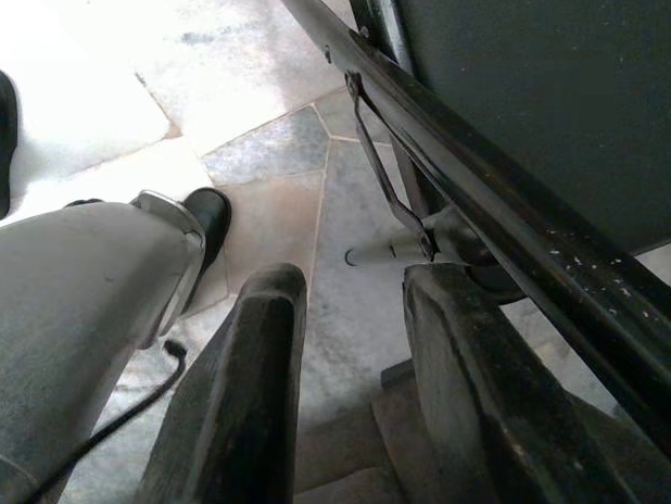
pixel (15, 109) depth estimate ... 22.6 in.
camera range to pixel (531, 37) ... 8.9 in.
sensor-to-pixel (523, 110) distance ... 9.2 in.
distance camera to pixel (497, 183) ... 5.0 in.
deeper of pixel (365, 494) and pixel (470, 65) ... Pixel (365, 494).
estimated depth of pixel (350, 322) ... 27.6 in.
